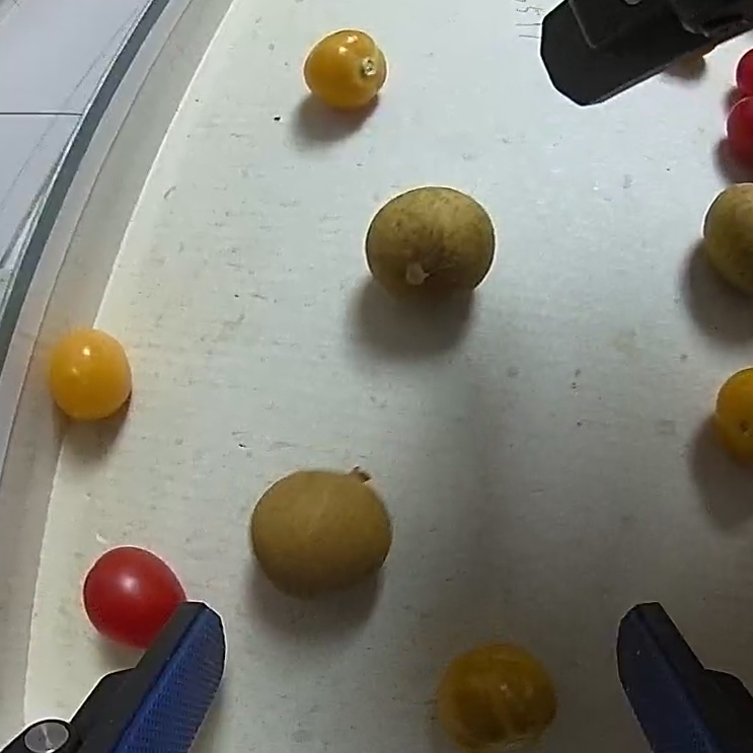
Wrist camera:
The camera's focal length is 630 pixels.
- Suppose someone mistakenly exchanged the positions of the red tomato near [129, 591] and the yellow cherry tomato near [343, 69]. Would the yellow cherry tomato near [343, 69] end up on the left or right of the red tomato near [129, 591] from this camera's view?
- left
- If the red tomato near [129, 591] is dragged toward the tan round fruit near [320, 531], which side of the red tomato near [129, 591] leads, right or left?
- right
